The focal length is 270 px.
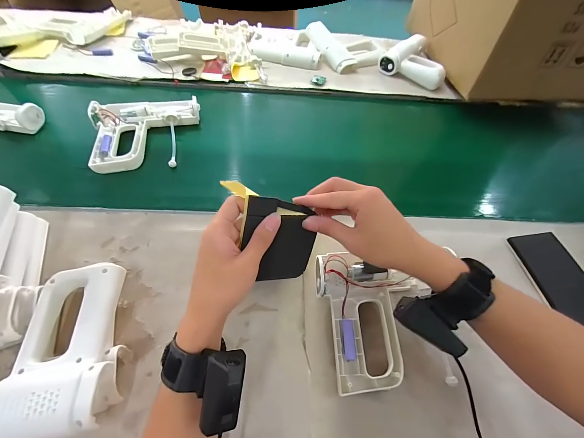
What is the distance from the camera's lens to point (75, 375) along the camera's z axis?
0.286 meters

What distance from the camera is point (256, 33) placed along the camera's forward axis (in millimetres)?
812

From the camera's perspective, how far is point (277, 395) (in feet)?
1.111

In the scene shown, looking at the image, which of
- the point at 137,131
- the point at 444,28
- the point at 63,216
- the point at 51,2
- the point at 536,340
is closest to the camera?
the point at 536,340

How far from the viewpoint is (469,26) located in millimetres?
660

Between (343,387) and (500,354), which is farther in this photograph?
(343,387)

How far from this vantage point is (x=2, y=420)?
0.865 ft

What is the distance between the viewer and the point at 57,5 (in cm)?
136.5

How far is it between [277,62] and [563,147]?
117.9 cm

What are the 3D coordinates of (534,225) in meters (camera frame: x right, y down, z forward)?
(0.451, 0.012, 0.498)

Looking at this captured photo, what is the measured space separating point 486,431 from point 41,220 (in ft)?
2.242

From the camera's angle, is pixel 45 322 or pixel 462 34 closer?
pixel 45 322

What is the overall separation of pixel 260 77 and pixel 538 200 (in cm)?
134.1

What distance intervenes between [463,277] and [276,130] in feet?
2.162

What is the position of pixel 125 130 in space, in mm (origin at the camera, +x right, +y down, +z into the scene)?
(-351, -187, 565)

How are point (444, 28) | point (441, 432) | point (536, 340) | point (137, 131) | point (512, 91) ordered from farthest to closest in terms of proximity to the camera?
point (444, 28), point (512, 91), point (137, 131), point (441, 432), point (536, 340)

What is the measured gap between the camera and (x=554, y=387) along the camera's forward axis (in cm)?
25.4

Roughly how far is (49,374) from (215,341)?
7.36 inches

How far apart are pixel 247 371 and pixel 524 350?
0.307m

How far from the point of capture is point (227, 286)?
0.256 meters

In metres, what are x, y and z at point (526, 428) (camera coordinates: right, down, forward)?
(0.297, 0.265, 0.340)

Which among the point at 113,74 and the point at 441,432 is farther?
the point at 113,74

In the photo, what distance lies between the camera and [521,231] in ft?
1.606
